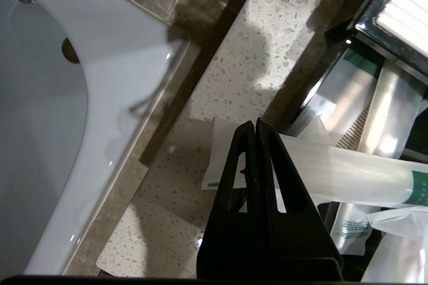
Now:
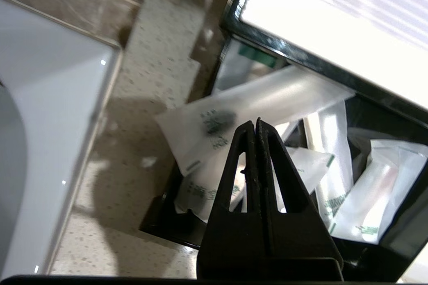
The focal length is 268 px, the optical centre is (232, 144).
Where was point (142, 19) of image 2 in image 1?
[247, 10]
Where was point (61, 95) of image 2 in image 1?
[126, 75]
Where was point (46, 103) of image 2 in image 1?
[112, 81]
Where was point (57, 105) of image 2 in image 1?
[121, 85]
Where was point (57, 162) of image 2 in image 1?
[110, 139]
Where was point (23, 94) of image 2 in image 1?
[92, 70]
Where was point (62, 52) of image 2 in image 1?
[136, 34]
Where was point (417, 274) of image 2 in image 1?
out of view
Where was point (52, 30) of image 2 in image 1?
[131, 13]
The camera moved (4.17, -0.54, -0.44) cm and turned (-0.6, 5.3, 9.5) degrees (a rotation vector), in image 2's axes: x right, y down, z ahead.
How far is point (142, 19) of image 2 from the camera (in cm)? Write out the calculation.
Same point in image 1: (247, 10)
Lens distortion: small
Without the rotation = (247, 10) rotated by (0.6, -5.3, -9.5) degrees = (200, 7)
Shift in x = 200 - 142 = 58 px
Pixels from centre = 200 - 232 = -32 px
Depth = (focal length × move right - pixels from centre × move ahead) / shift = (268 × 4.17 - (-32) × (-0.44)) / 58 = (1117.56 - 14.08) / 58 = 1103.48 / 58 = 19.0 cm
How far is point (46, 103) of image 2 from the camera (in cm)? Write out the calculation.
Same point in image 1: (112, 81)
Lens distortion: small
Without the rotation = (112, 81) rotated by (0.6, -5.3, -9.5) degrees = (71, 99)
Shift in x = 71 - 46 = 25 px
Pixels from centre = 71 - 232 = -161 px
Depth = (focal length × move right - pixels from centre × move ahead) / shift = (268 × 4.17 - (-161) × (-0.44)) / 25 = (1117.56 - 70.84) / 25 = 1046.72 / 25 = 41.9 cm
